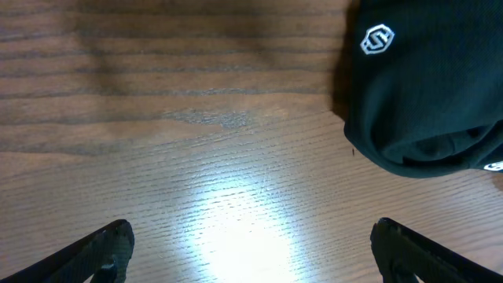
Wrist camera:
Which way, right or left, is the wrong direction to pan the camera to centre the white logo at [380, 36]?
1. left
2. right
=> 1. left
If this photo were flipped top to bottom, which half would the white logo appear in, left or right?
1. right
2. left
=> 1. right
